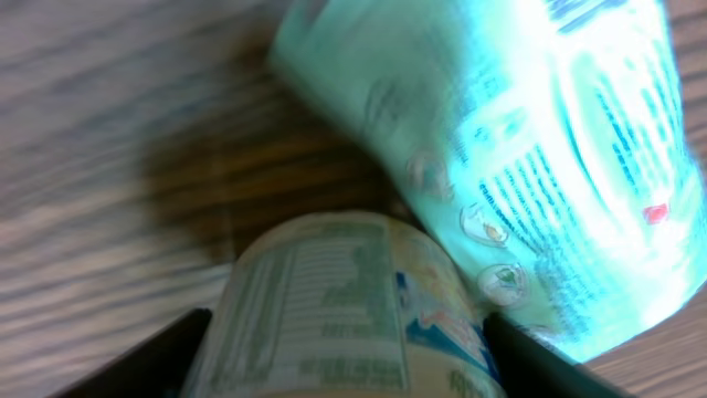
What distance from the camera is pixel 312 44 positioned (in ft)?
0.28

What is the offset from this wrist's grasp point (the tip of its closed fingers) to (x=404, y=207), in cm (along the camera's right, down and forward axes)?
(1.7, -3.2, 1.8)

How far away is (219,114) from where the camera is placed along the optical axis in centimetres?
9.4

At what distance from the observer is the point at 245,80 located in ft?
0.30

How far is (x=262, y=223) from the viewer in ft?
0.36

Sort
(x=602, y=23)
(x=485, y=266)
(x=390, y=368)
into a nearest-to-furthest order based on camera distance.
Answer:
(x=390, y=368) < (x=602, y=23) < (x=485, y=266)

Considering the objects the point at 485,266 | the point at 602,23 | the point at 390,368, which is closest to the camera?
the point at 390,368

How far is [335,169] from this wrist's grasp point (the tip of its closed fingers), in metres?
0.04

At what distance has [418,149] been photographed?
0.09 metres

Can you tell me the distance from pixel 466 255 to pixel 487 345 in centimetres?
2.6

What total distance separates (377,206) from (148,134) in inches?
2.63

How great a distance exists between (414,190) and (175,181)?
0.07m

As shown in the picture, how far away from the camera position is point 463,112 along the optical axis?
8.6cm

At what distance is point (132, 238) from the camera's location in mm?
105

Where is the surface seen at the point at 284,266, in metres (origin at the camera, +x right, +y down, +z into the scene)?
(-0.015, 0.016, 0.082)

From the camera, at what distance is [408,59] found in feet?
0.28

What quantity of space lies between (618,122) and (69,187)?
5.72 inches

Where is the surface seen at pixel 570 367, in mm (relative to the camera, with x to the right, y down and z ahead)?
(39, 30, 63)

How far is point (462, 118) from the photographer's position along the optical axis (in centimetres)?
8.7

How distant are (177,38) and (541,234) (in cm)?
10.8

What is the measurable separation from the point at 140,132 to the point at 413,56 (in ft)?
0.24

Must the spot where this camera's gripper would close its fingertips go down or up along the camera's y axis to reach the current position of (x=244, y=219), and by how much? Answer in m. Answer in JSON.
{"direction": "up", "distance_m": 0.028}

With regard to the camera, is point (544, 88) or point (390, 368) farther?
point (544, 88)

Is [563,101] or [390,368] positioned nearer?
[390,368]

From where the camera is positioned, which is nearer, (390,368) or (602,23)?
(390,368)

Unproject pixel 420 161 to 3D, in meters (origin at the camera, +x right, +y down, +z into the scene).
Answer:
(0.018, -0.009, 0.093)

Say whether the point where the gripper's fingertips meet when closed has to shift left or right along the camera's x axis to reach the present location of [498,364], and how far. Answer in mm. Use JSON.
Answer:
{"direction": "right", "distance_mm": 33}
